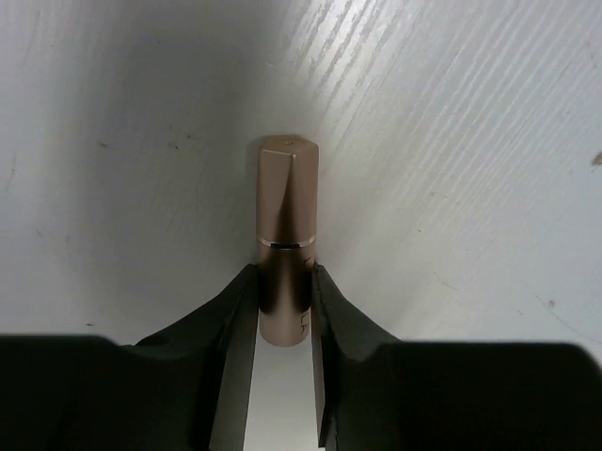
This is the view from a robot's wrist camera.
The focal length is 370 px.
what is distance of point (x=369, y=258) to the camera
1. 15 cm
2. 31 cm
1. 15 cm
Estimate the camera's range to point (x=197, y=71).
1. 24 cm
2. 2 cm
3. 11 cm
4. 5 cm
3. 11 cm
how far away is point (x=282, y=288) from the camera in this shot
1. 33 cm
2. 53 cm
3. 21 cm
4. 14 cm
4. 14 cm
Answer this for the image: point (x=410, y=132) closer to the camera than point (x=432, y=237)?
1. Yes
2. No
1. Yes
